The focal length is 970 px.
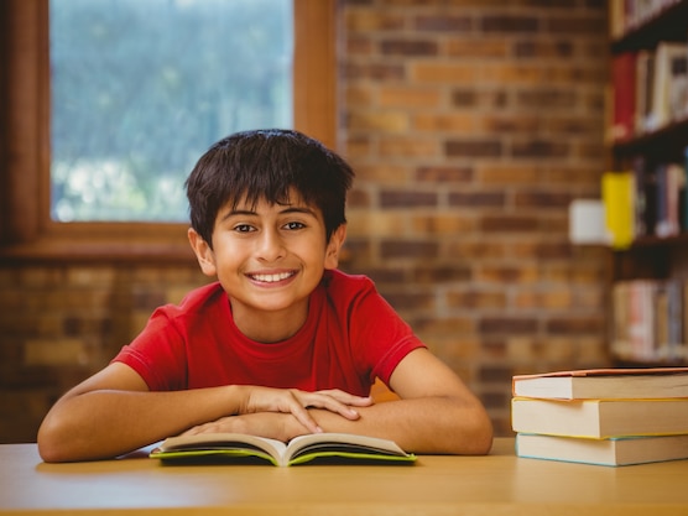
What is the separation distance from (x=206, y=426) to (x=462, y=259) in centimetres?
247

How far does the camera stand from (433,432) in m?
1.36

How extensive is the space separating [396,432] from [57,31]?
2842 millimetres

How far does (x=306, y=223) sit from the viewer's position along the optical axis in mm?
1649

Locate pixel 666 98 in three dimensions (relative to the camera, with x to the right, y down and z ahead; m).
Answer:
(1.14, -0.56, 3.41)

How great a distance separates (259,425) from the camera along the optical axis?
1362 mm

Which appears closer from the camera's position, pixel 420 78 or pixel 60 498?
pixel 60 498

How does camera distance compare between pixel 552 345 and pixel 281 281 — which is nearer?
pixel 281 281

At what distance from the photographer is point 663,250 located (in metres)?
3.84

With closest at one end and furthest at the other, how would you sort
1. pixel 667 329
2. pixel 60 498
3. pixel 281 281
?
pixel 60 498, pixel 281 281, pixel 667 329

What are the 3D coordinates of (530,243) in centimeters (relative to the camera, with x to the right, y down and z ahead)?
(72, -6, 376)

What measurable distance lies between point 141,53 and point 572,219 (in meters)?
1.77

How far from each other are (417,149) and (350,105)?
1.00 feet

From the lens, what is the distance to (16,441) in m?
3.50

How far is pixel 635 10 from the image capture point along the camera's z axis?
362cm

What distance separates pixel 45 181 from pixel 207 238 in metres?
2.17

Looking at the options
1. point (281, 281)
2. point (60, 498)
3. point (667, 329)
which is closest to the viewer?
point (60, 498)

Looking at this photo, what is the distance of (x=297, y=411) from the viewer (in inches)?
54.2

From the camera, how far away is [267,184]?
5.25 feet

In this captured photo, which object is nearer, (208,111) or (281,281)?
(281,281)

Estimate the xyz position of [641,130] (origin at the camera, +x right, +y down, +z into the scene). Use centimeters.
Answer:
(110, -47, 357)

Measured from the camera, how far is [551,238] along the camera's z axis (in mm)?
3776

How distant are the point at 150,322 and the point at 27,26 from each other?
234 centimetres
